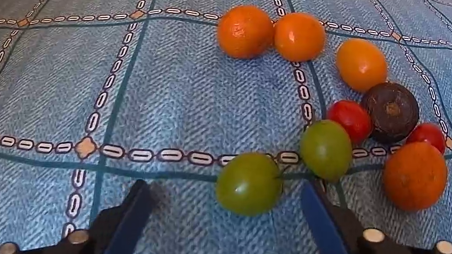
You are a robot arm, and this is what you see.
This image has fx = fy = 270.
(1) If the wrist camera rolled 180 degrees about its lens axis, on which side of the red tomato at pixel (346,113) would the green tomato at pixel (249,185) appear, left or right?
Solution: right
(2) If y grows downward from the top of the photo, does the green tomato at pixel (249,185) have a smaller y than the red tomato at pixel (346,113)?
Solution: no
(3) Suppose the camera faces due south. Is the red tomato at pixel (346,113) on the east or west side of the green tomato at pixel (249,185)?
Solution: west
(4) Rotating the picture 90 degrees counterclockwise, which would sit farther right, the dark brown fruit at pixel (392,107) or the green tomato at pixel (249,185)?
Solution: the green tomato
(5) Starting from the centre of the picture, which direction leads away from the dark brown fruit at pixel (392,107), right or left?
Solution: left
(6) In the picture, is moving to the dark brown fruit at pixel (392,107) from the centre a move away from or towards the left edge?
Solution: away from
